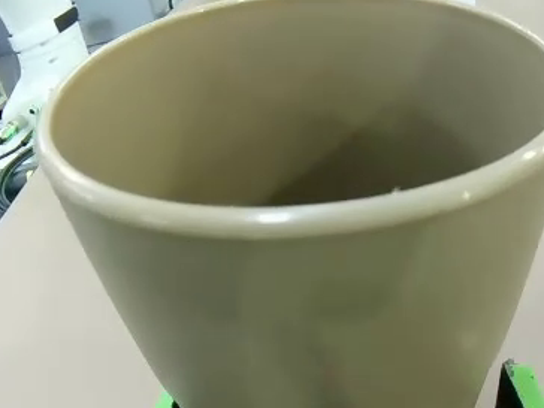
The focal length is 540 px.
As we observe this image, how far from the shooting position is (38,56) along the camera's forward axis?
0.744m

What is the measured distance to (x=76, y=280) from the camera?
31.7 cm

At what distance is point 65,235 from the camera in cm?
35.8

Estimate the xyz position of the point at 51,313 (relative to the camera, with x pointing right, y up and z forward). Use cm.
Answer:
(-13.1, -6.2, 29.8)

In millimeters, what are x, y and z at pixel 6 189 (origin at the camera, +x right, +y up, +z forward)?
(-364, 22, 683)

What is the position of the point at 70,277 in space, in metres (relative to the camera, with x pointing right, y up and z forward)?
(-0.126, -0.044, 0.320)

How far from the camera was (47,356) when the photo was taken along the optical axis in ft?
0.885

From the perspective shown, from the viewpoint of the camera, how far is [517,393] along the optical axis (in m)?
0.110

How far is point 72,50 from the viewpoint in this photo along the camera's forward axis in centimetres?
76.7

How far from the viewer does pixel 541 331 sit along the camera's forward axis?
212 millimetres

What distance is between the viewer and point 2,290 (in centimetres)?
32.5

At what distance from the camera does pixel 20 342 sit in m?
0.283
